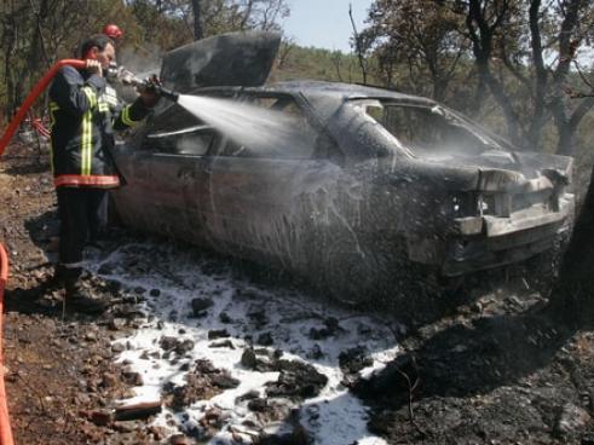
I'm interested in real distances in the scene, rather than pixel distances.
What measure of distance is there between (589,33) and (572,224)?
463 cm

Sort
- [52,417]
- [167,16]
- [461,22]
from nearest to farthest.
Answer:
[52,417] → [461,22] → [167,16]

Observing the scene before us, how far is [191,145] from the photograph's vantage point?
579 centimetres

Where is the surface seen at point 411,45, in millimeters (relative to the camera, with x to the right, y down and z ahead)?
(1829, -2838, 9749)

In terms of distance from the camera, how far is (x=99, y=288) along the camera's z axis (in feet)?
15.8

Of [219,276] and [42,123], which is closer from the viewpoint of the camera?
[219,276]

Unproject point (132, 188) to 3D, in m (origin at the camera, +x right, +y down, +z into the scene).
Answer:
(-1.53, -0.32, 5.46)

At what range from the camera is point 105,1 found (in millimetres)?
11631

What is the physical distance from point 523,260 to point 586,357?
2.70ft

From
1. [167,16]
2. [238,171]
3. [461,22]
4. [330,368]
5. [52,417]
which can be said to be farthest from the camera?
[167,16]

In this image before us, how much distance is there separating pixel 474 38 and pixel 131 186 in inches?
205

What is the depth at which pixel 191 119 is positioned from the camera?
17.3 ft

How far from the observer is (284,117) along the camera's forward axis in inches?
188

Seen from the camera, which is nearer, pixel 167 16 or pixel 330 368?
pixel 330 368

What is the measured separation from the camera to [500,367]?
3570mm

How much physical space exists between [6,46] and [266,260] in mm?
9412

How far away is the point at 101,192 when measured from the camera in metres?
4.53

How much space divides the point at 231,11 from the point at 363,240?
43.4 ft

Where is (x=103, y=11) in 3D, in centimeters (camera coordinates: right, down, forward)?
(-379, -414, 1146)

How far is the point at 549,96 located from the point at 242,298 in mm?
5683

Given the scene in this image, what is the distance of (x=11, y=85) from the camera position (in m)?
10.5

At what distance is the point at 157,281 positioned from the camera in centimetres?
496

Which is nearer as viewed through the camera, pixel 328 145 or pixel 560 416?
pixel 560 416
